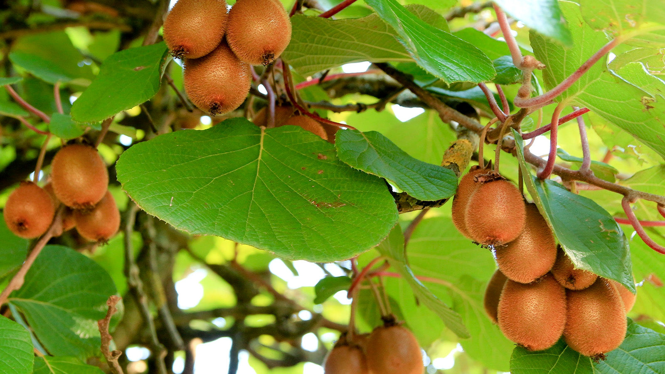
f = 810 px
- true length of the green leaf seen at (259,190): 21.7 centimeters
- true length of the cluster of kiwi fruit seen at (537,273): 17.4 centimeters
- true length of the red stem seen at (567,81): 8.9 centimeters
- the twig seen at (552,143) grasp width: 0.5 centimeters
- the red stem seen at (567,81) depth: 60.4 centimeters
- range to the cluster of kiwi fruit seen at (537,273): 60.9 centimeters
